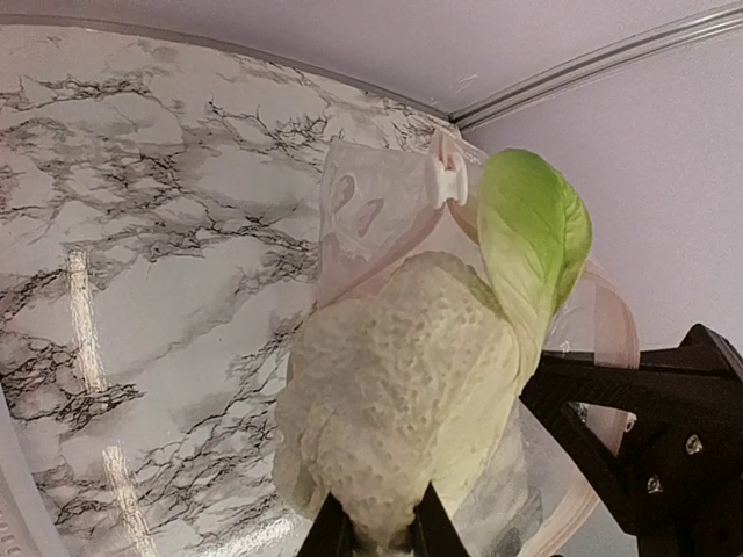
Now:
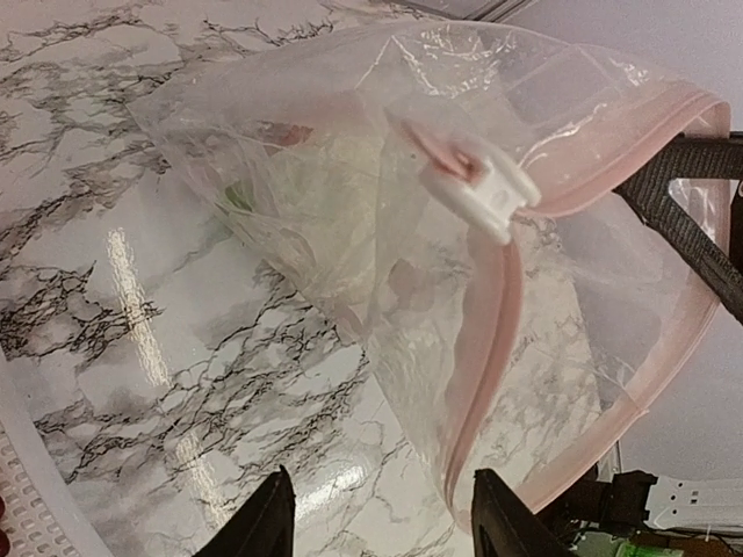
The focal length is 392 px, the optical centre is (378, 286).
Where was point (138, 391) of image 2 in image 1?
[116, 463]
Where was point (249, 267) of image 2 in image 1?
[223, 361]
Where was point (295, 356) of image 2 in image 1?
[256, 444]
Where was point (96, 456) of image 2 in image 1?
[73, 515]
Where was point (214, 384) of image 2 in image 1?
[183, 463]
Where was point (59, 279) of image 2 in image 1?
[50, 351]
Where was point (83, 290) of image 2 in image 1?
[71, 365]
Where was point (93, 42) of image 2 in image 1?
[102, 107]
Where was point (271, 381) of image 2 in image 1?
[233, 464]
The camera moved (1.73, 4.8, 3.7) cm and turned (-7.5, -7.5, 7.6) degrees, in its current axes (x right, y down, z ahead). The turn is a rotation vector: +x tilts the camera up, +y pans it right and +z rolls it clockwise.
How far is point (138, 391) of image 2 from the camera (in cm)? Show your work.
Same point in image 1: (116, 463)
Lens distortion: too large to triangulate
Depth ~ 21.7 cm
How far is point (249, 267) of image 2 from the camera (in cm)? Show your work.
Same point in image 1: (223, 361)
Lens distortion: too large to triangulate
Depth ~ 27.9 cm
